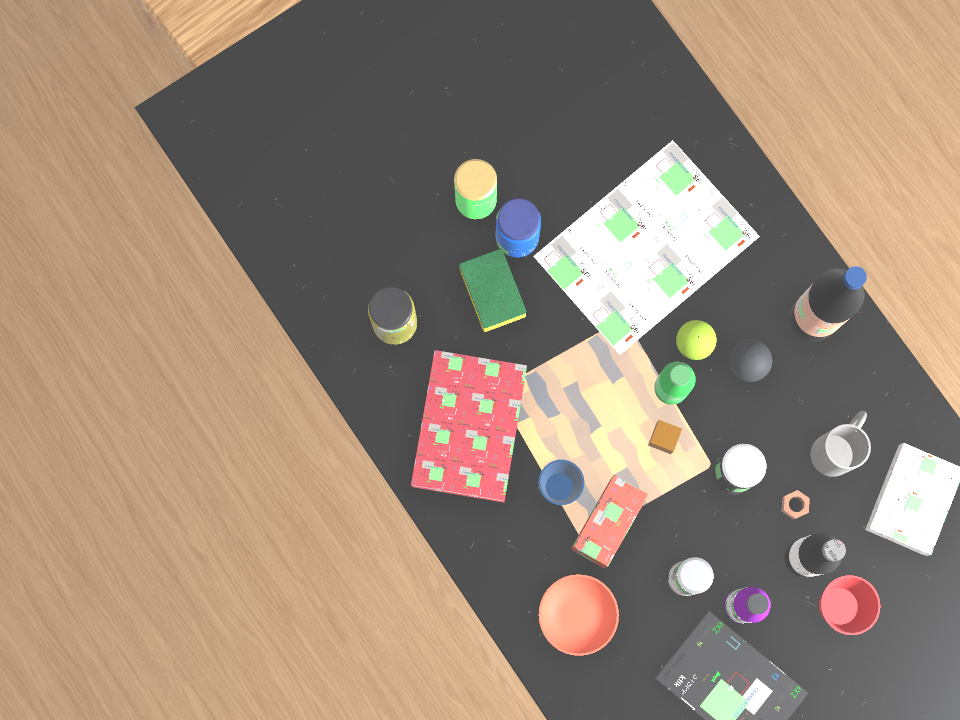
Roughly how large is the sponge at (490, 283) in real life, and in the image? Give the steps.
Physical size ≈ 11.5 cm
Opposite edges: (480, 256), (505, 324)
Size in pixels = sqrt((505 - 480)^2 + (324 - 256)^2) = 72 px
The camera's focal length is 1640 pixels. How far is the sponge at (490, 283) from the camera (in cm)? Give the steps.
Distance from the camera = focal length * physical size / size in pixels = 1640 * 11.5 / 72 = 261.9 cm
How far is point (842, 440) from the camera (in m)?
2.567
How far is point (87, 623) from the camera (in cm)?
320.0
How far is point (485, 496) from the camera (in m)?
2.522
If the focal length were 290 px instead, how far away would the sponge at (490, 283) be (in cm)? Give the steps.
Distance from the camera = focal length * physical size / size in pixels = 290 * 11.5 / 72 = 46.3 cm
